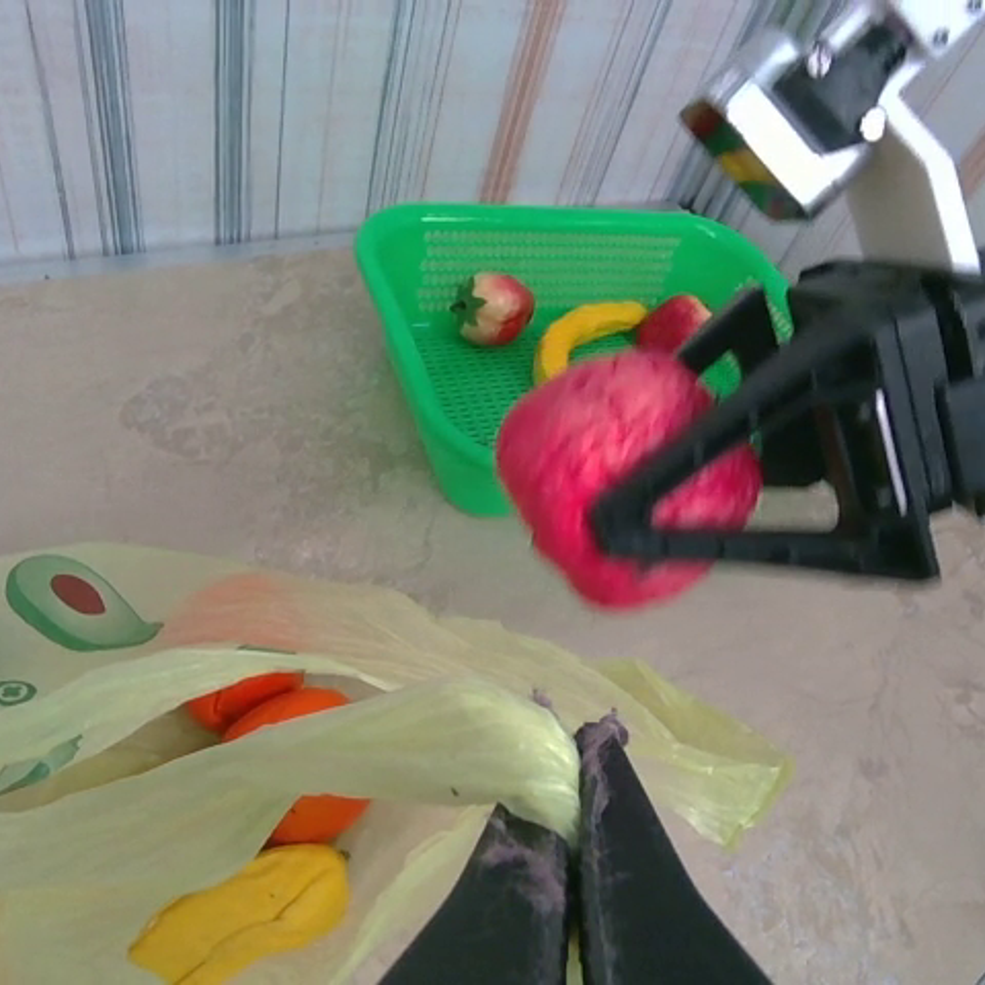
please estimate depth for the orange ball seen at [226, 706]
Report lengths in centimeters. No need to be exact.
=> 38 cm
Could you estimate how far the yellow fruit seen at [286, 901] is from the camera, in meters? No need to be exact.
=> 0.32 m
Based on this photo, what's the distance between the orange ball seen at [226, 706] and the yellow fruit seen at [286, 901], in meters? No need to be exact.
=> 0.10 m
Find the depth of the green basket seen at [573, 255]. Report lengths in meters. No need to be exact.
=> 0.68 m
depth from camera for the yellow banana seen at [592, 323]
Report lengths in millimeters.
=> 686 mm
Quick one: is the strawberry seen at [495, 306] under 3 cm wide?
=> No
